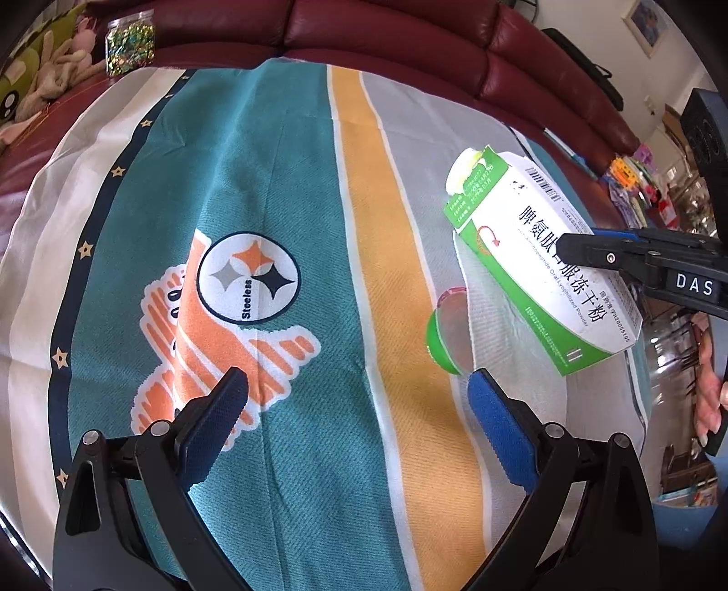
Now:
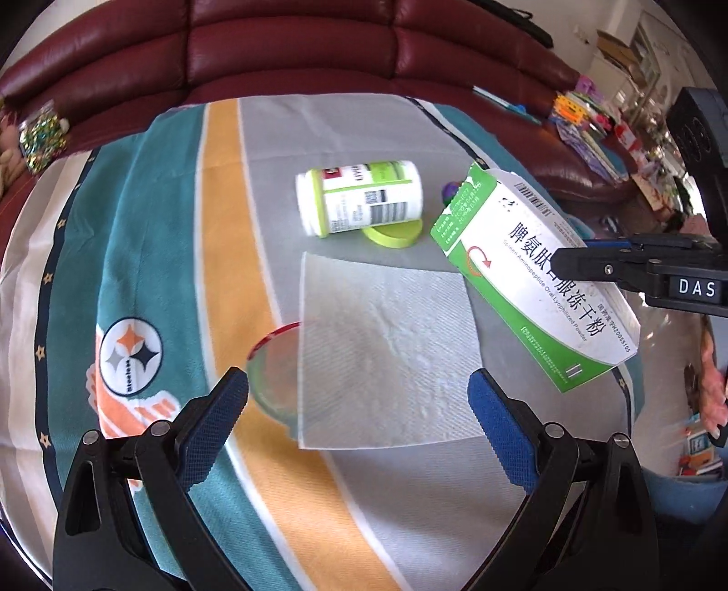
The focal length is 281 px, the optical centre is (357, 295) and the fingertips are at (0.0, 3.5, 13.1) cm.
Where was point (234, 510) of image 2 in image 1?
[362, 479]
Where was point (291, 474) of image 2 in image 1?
[441, 438]
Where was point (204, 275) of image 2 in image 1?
[354, 218]
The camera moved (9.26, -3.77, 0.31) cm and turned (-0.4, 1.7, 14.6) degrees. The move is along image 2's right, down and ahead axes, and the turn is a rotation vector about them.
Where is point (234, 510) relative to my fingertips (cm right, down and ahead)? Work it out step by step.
Same point in image 1: (362, 479)
Lens distortion: too large to triangulate
Depth by eye: about 11.3 cm
Right of the camera: about -7.0 cm
Down from the camera: about 12.3 cm
From the fingertips = (right, down, depth) - fingertips = (-7.0, 12.3, 11.3) - (0.0, 3.5, 13.1) = (-7.0, 8.8, -1.8) cm
Would closing now pinch that exact spot? no
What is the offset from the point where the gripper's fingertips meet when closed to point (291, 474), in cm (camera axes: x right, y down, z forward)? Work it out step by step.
Same point in image 1: (441, 438)
Lens distortion: too large to triangulate
Depth by eye: about 13.1 cm
Right of the camera: about -3.7 cm
Down from the camera: about 10.1 cm
From the fingertips = (right, down, depth) - fingertips = (-3.7, 10.1, 13.1) - (0.0, 3.5, 13.1) = (-3.7, 6.6, 0.0) cm
Would closing now pinch that exact spot? no
